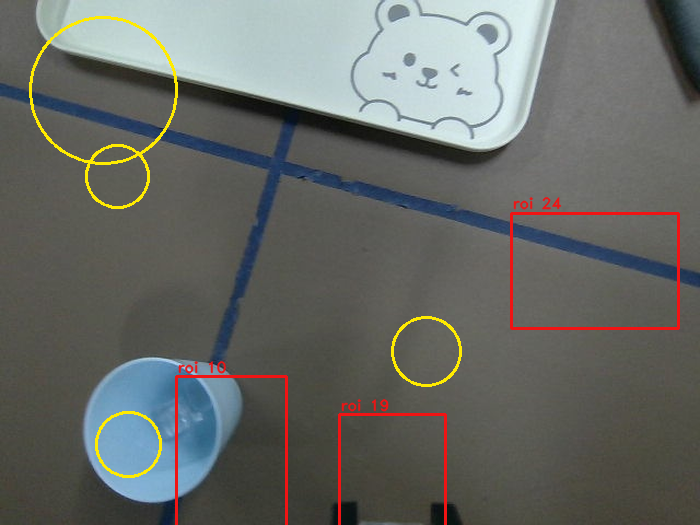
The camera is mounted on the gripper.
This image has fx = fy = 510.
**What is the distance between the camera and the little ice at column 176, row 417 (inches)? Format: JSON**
{"value_in": 13.7}

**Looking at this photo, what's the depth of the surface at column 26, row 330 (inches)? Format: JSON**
{"value_in": 14.7}

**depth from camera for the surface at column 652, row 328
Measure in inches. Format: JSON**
{"value_in": 13.6}

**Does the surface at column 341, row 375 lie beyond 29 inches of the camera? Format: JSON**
{"value": false}

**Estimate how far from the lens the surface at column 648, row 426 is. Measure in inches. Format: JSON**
{"value_in": 13.4}

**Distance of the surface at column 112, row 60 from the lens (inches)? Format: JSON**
{"value_in": 15.1}

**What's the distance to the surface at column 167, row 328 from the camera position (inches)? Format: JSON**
{"value_in": 14.4}

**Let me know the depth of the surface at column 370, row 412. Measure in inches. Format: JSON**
{"value_in": 13.8}

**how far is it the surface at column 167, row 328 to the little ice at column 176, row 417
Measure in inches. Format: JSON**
{"value_in": 2.5}

